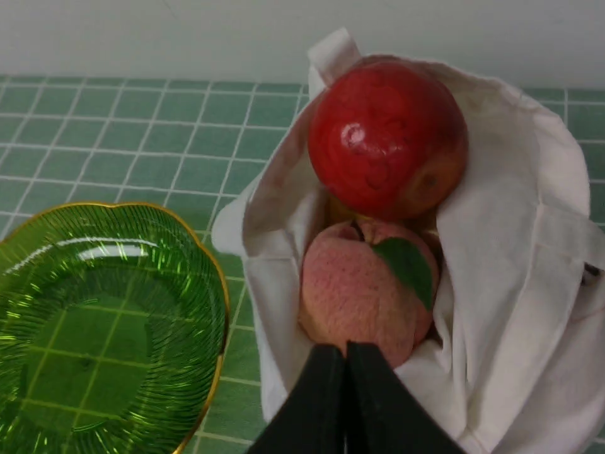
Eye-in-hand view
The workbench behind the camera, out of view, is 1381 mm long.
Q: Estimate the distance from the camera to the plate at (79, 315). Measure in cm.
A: 47.0 centimeters.
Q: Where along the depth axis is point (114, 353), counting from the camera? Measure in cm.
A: 44.9 centimeters.
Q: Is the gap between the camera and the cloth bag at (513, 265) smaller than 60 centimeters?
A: Yes.
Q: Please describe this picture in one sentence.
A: A white cloth bag holding a shiny red fruit and a pinkish peach with a green leaf sits on a green tiled surface beside a green glass dish, with a dark gripper at the bottom edge.
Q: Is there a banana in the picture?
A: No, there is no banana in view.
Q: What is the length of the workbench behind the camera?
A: The workbench is 1381 mm long.
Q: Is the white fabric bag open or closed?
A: Open
